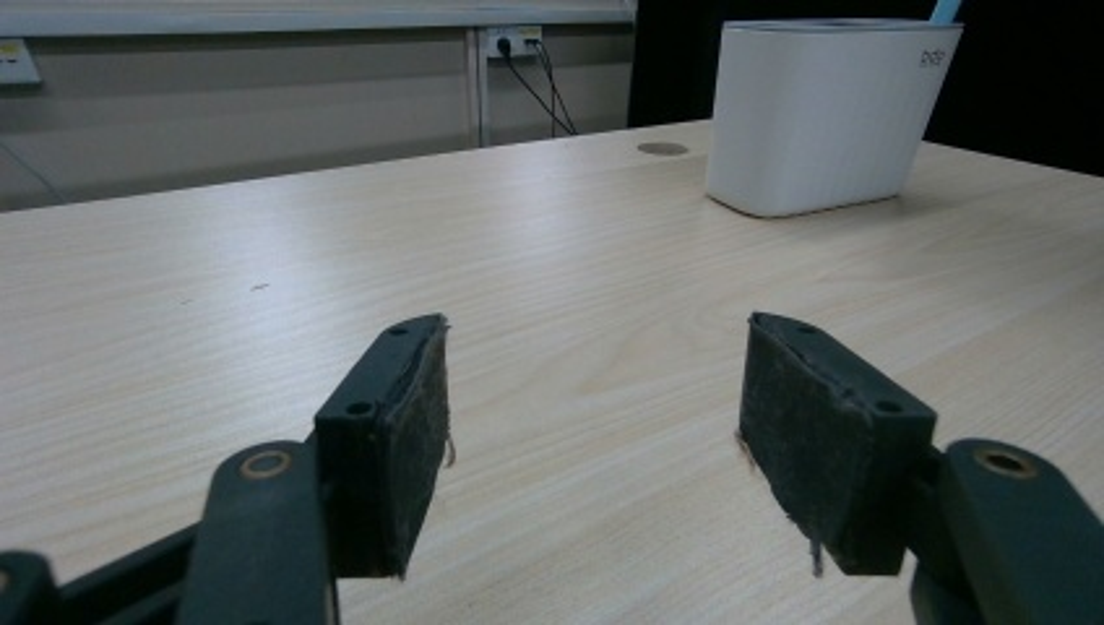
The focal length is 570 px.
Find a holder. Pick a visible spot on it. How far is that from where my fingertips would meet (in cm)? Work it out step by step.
Where the fingertips would meet: pixel (600, 350), depth ≈ 11.4 cm
Holder: pixel (824, 110), depth ≈ 33.1 cm
Ahead = object depth - fingertip depth = 33.1 - 11.4 = 21.7 cm
Right of the fingertips ≈ 15.1 cm
Down from the fingertips ≈ -12.7 cm
Straight-line distance = √(ahead² + right² + down²) = √(21.7² + 15.1² + (-12.7)²) = 29.3 cm
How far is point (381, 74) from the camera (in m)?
1.502
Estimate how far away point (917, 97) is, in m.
0.358
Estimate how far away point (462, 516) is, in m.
0.159
